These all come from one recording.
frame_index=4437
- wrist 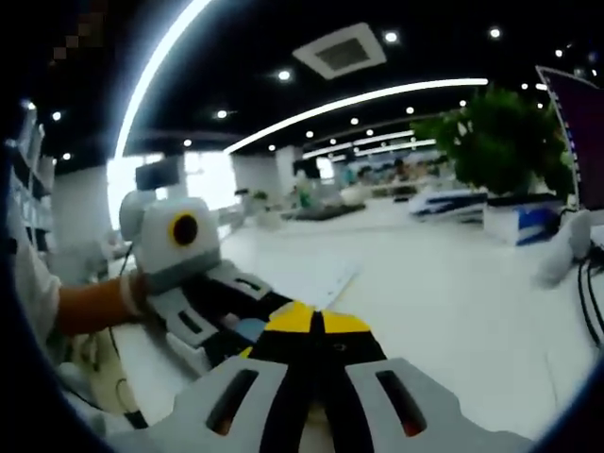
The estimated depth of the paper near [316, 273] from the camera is 0.27 m.
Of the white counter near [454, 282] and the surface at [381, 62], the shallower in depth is the white counter near [454, 282].
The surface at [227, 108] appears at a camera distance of 3.29 m.
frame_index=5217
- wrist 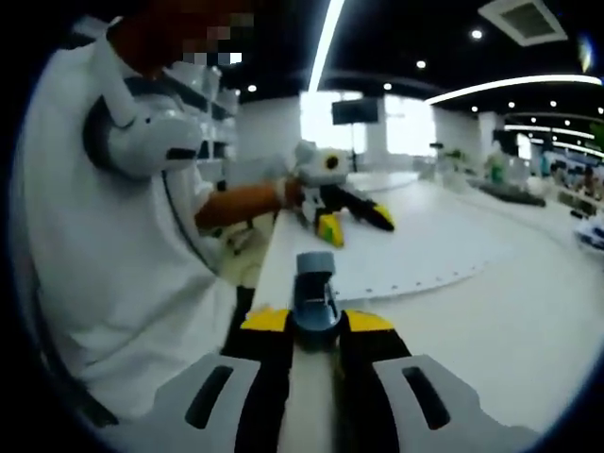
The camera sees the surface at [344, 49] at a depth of 2.57 m.
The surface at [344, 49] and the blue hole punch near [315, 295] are 3.98 m apart.
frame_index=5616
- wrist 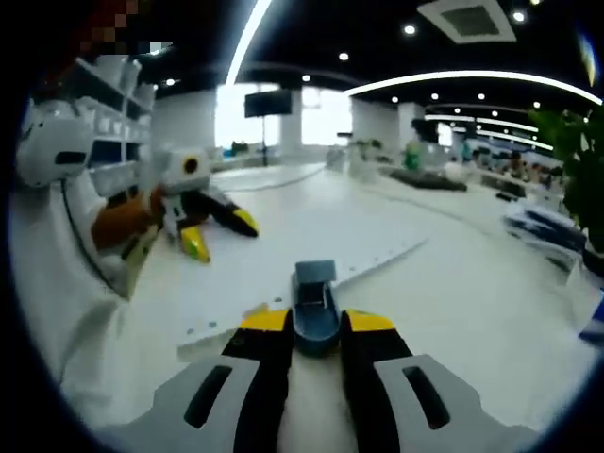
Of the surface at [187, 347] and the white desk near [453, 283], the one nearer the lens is the surface at [187, 347].
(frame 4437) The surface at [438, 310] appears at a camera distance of 0.13 m.
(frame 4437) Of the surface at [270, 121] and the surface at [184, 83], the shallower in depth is the surface at [184, 83].
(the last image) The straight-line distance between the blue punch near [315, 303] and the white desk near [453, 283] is 0.14 m.
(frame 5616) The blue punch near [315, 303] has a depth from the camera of 0.12 m.
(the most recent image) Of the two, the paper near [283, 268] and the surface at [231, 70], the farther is the surface at [231, 70].
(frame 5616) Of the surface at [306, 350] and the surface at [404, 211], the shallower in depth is the surface at [306, 350].
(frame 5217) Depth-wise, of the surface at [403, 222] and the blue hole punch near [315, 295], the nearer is the blue hole punch near [315, 295].
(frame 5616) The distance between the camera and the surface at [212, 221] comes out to 0.31 m.
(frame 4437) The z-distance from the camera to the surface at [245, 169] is 5.31 m.
